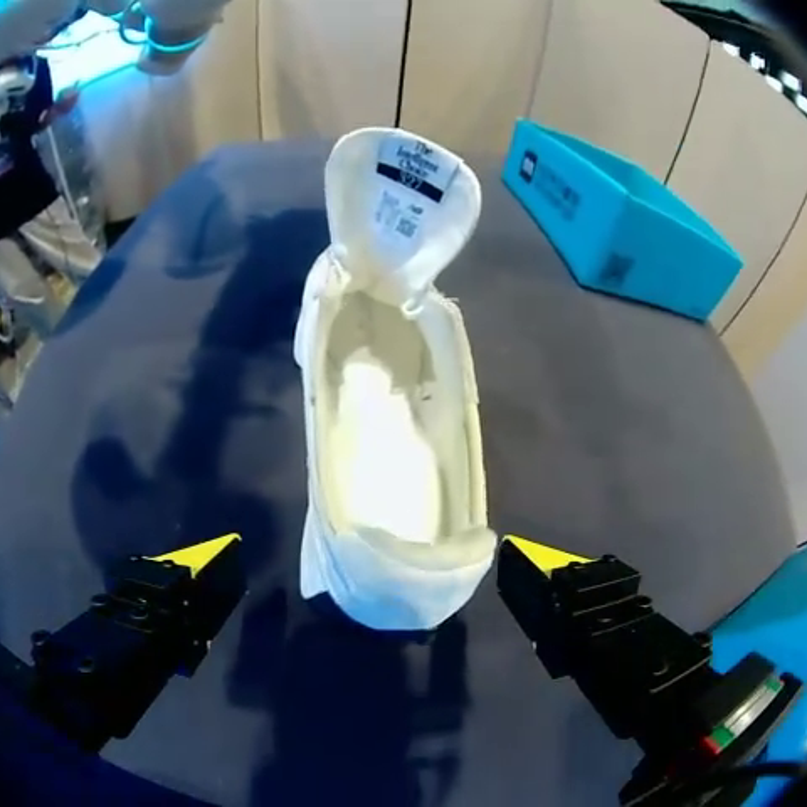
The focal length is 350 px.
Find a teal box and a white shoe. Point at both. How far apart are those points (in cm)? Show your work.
Teal box: pixel (631, 242), depth ~ 29.8 cm
White shoe: pixel (422, 214), depth ~ 15.4 cm
Gap across the image ~ 29.6 cm
Depth gap = 29.8 - 15.4 = 14.4 cm
Total distance = sqrt(gap across the image**2 + depth gap**2) = sqrt(29.6**2 + 14.4**2) = 32.9 cm
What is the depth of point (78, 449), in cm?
21.3
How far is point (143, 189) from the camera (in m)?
1.51
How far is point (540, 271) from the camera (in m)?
0.37
